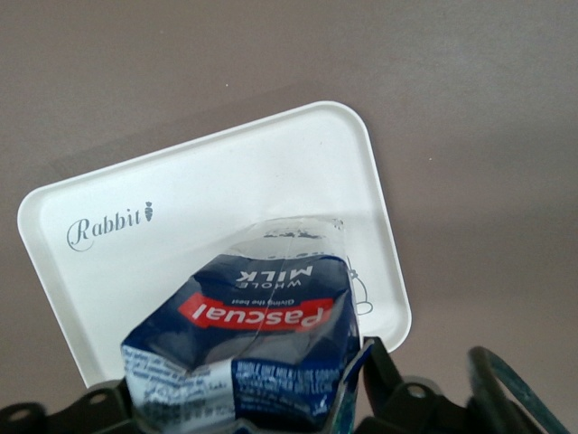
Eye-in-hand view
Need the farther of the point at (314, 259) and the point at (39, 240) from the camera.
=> The point at (39, 240)
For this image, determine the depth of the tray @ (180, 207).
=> 11in
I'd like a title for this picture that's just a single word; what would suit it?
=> Milk
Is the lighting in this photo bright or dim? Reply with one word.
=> Dim
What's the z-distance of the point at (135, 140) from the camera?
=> 11in
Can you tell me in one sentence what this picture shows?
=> A gripper holds a crumpled blue and white Pascual whole milk package over a white tray marked "Rabbit" on a plain brownish-grey surface.
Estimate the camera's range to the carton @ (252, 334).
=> 4in
